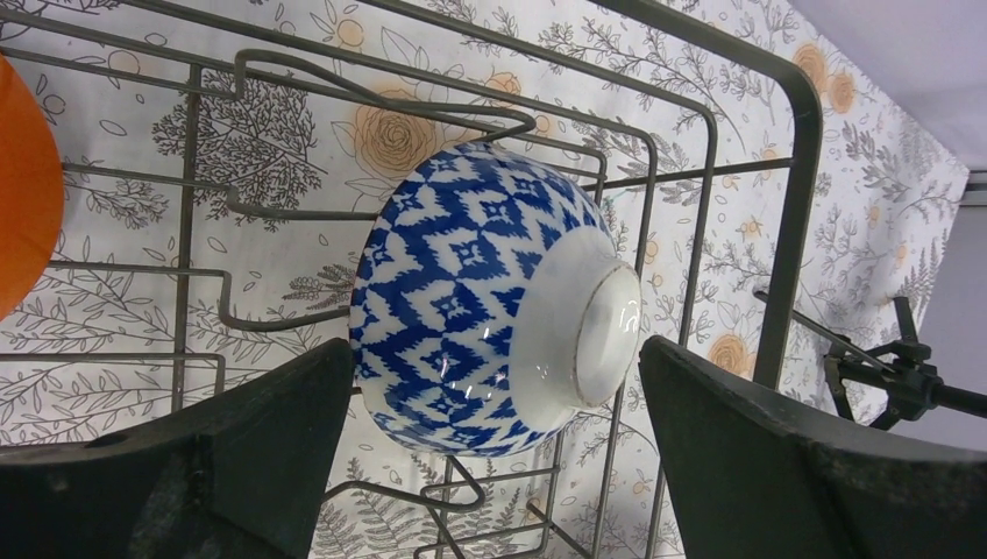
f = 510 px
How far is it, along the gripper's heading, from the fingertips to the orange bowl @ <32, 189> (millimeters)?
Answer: 28 millimeters
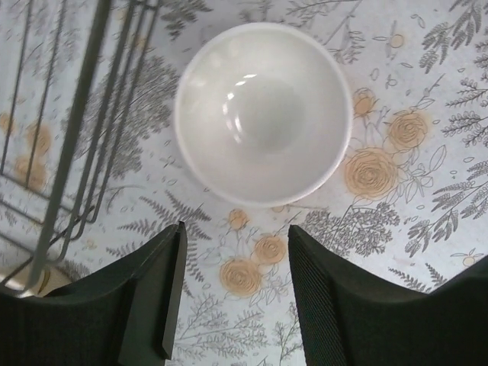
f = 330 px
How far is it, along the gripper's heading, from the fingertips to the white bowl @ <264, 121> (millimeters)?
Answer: 130 millimeters
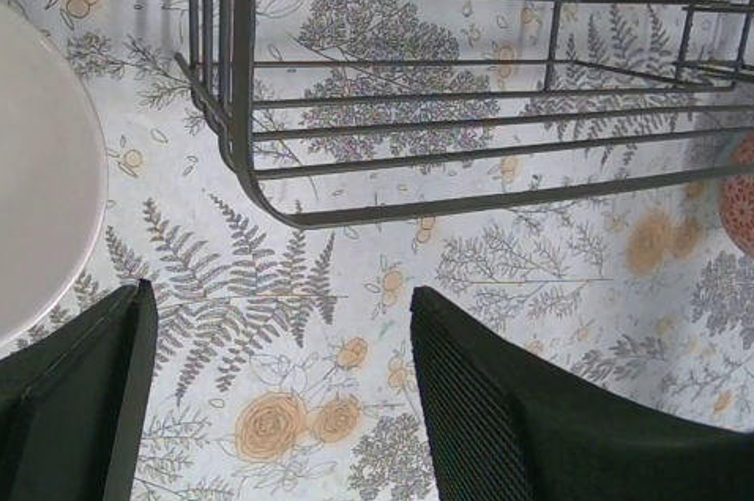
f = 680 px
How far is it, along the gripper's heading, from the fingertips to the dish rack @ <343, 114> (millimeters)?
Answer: 158 millimeters
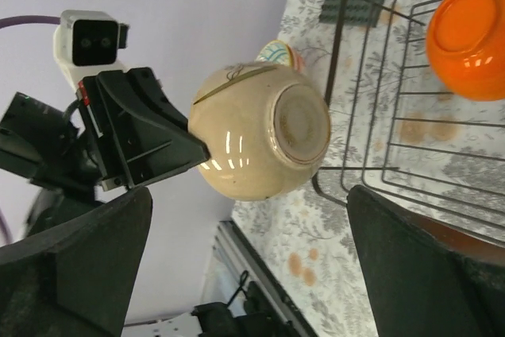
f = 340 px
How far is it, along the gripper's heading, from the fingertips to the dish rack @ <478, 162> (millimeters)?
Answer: 126 millimeters
